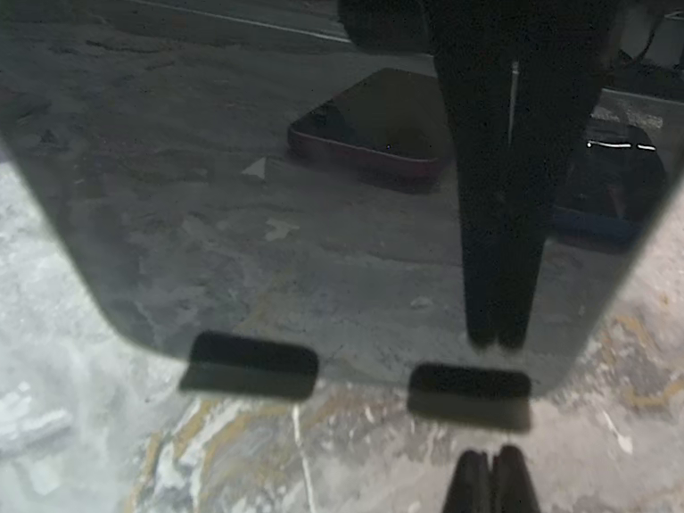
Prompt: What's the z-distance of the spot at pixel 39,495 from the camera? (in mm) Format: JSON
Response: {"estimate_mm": 152}

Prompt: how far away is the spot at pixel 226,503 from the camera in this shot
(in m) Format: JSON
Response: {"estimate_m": 0.148}

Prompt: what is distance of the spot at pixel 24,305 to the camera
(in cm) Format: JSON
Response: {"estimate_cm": 15.7}

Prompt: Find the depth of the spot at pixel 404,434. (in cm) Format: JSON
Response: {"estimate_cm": 14.4}

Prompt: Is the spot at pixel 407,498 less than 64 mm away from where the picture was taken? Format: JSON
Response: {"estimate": false}

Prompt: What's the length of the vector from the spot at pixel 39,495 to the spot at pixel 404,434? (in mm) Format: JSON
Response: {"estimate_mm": 75}

